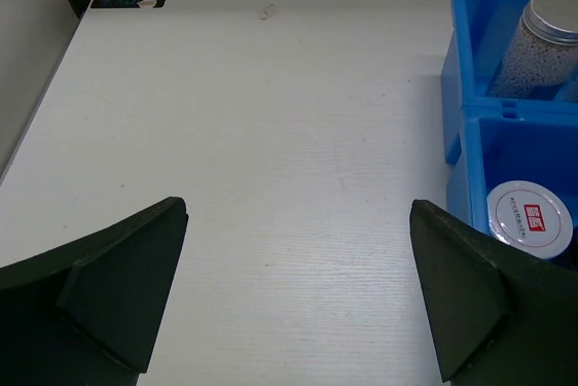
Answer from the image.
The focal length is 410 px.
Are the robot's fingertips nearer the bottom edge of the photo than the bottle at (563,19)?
yes
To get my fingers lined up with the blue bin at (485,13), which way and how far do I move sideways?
right by 7.2 inches
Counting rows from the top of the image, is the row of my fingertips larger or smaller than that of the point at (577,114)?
larger
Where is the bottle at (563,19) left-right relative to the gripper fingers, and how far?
right by 8.0 inches
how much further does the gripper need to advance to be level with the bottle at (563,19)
approximately 8.1 inches
